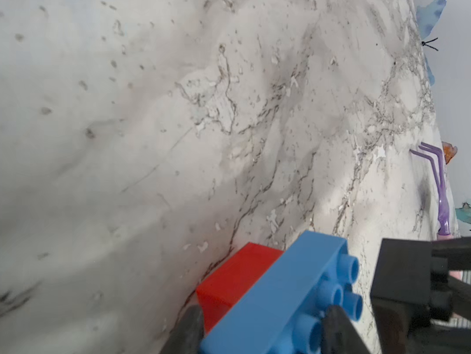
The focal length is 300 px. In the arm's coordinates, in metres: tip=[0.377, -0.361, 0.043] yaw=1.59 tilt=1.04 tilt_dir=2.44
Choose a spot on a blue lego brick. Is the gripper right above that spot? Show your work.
Blue lego brick: pixel (261, 352)
Spot straight below the gripper: (258, 318)
Gap right in the image ≈ -0.013 m
Gap up in the image ≈ -0.003 m
Image right, in the arm's axes = (cos(yaw), sin(yaw)) = (cos(1.59), sin(1.59)) = (-0.019, 1.000)
Image up, in the arm's axes = (-sin(yaw), cos(yaw)) = (-1.000, -0.019)
Move = gap right × image right + gap up × image up = -0.013 × (-0.019, 1.000) + (-0.003) × (-1.000, -0.019) = (0.003, -0.013) m
Target = tip + move = (0.377, -0.361) + (0.003, -0.013) = (0.380, -0.374) m
Distance to move = √(0.003² + (-0.013)²) = 0.013 m
Lined up (within 0.02 m)? 0.013 < 0.02, so yes
